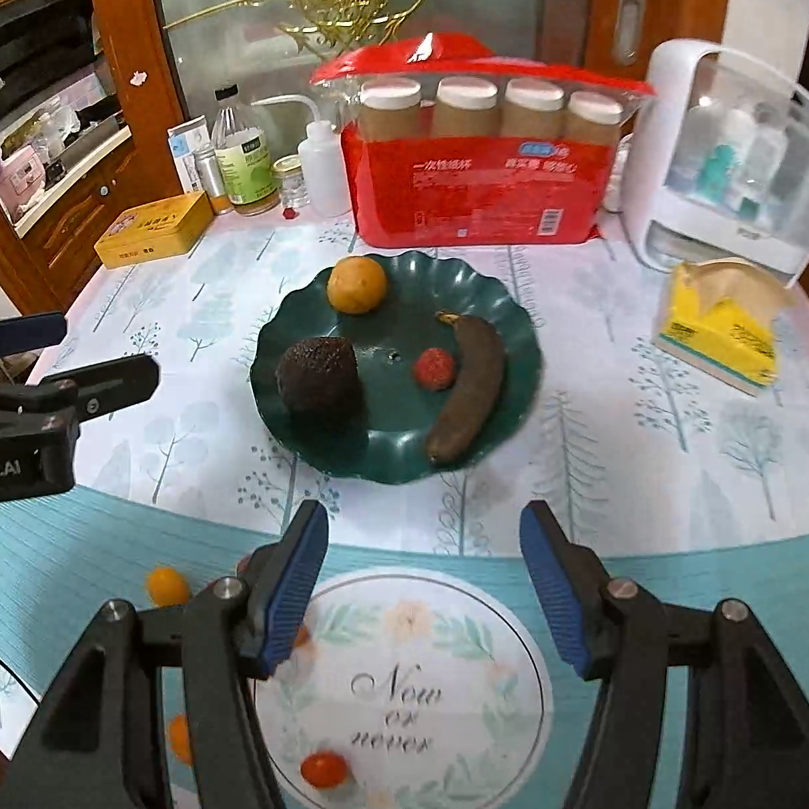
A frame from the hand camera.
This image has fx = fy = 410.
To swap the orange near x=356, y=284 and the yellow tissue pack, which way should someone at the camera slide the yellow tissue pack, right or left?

Left

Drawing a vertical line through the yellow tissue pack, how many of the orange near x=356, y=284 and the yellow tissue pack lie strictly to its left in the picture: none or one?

One

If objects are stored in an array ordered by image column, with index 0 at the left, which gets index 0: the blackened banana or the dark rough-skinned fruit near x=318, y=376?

The dark rough-skinned fruit

